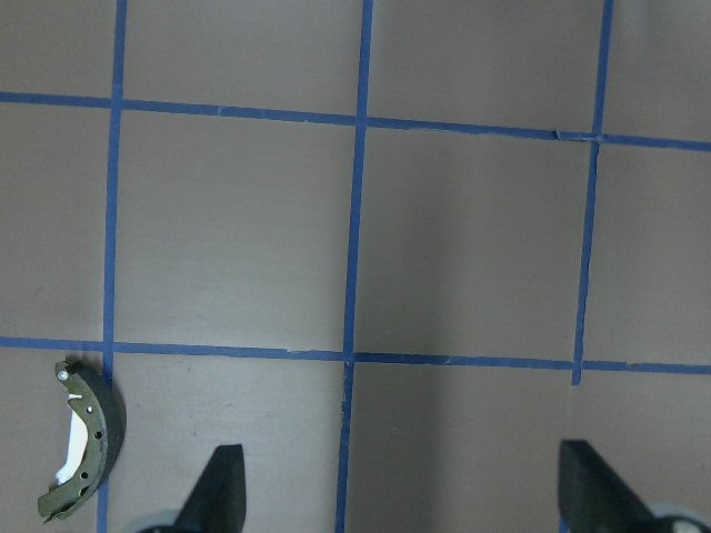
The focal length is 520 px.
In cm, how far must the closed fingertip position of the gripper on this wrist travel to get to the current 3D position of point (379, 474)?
41.1

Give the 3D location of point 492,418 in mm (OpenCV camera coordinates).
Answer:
(142, 158, 544)

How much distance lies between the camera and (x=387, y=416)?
537 millimetres

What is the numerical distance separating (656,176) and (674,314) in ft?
0.493

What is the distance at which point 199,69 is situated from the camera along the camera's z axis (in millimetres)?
510

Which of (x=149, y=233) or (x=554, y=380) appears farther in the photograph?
(x=554, y=380)

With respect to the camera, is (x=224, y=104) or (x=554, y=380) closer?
(x=224, y=104)

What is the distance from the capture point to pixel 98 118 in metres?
0.506

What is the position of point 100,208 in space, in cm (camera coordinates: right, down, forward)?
(-25.5, -6.0, 51.0)

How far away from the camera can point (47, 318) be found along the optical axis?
0.511m

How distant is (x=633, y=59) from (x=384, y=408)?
0.448 metres

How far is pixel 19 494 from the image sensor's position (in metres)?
0.517

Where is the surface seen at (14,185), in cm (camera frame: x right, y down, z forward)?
(-33.7, -8.1, 50.4)

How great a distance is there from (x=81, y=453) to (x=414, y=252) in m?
0.388

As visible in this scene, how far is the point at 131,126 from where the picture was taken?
1.668ft

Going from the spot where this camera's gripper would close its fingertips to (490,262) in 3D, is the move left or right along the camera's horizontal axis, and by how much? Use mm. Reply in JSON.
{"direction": "right", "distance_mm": 125}

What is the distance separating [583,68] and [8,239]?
60.6cm

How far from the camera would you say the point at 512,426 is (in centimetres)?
54.6

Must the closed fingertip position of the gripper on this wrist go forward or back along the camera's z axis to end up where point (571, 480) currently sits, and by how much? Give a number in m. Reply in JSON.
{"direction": "back", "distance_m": 0.024}

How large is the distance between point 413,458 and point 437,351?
11.5 cm

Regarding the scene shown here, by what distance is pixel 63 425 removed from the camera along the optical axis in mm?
517

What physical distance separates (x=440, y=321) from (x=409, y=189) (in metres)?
0.141

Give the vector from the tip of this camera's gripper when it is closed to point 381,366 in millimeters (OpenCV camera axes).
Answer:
(12, 45, 374)

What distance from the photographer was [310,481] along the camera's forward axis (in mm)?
535
